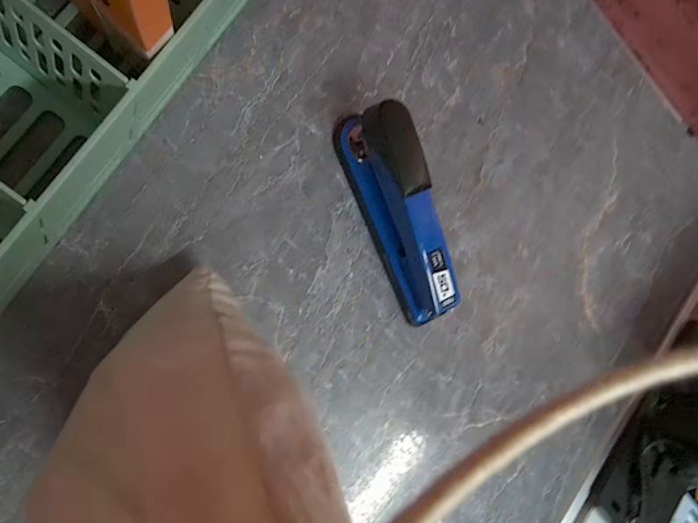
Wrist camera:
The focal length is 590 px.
Q1. What is the distance between the camera and the surface at [443, 448]? Tell me briefly.
A1. Around 44.9 cm.

Q2. How far back from the lens is the surface at [467, 72]? Tell me briefly.
A2. It's about 52.4 cm away.

Q3. Depth to the surface at [643, 108], please. Tell me briefly.
A3. Approximately 60.5 cm.

Q4. Roughly how much farther back than the surface at [11, 287] is the surface at [493, 159]? Tell me briefly.
A4. Depth difference is 18.9 cm.

